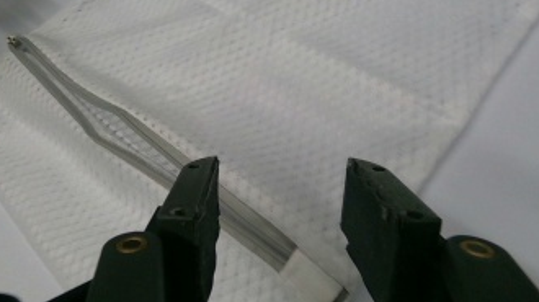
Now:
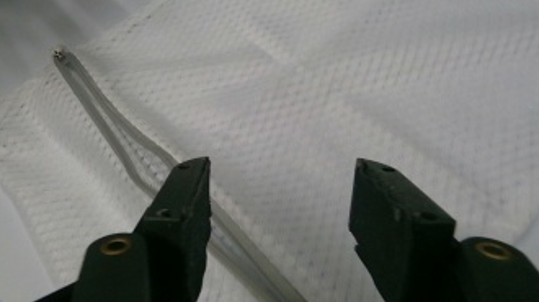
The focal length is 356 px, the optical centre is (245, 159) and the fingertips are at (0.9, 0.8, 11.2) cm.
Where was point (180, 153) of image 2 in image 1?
[134, 107]
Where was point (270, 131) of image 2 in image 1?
[221, 76]
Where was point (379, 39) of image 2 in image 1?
out of view
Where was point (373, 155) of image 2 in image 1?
[321, 83]
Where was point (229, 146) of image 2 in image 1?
[183, 96]
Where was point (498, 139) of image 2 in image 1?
[437, 47]
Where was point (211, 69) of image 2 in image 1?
[160, 30]
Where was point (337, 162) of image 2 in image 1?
[287, 94]
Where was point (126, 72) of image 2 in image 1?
[78, 46]
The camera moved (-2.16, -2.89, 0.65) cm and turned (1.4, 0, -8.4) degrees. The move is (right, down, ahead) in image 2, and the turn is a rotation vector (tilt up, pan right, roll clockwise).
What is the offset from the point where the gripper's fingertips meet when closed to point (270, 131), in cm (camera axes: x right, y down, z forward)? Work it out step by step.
Same point in image 1: (221, 76)
Lens distortion: small
Corrected for the turn = (221, 76) rotated by (-1.4, 0, 8.4) degrees = (233, 82)
Disparity in y = 82 − 131 = -49 px
Pixels from centre = 82 − 159 = -77 px
Depth = (focal length × move down − pixels from centre × move ahead) / disparity = (356 × (-2.89) − (-77) × 0.65) / (-49) = (-1028.84 − (-50.05)) / (-49) = -978.79 / (-49) = 20.0 cm
Right of the camera = (x − centre x) × depth / focal length = (270 − 245) × 20.0 / 356 = 1.4 cm
Down from the camera = (y − centre y) × depth / focal length = (131 − 159) × 20.0 / 356 = -1.6 cm
Offset = (right, down, depth) − fingertips = (1.4, -1.6, 20.0) − (0.9, 0.8, 11.2) = (0.5, -2.4, 8.8) cm
Would closing now pinch that exact spot? no
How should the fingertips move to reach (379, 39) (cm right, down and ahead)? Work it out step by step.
Same point in image 1: out of view, so can't triangulate
Depth by eye ≈ 22.1 cm
Right of the camera = (x − centre x) × depth / focal length = (379 − 245) × 22.1 / 356 = 8.3 cm
Down from the camera = (y − centre y) × depth / focal length = (39 − 159) × 22.1 / 356 = -7.4 cm
Offset = (right, down, depth) − fingertips = (8.3, -7.4, 22.1) − (0.9, 0.8, 11.2) = (7.4, -8.2, 10.9) cm
Would closing now pinch that exact spot? no
